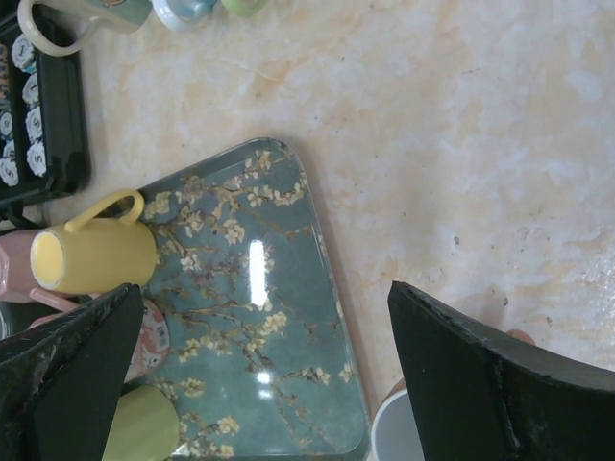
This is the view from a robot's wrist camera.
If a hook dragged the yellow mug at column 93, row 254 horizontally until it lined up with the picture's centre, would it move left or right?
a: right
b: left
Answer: a
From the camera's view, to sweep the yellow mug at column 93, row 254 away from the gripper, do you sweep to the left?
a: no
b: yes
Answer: b
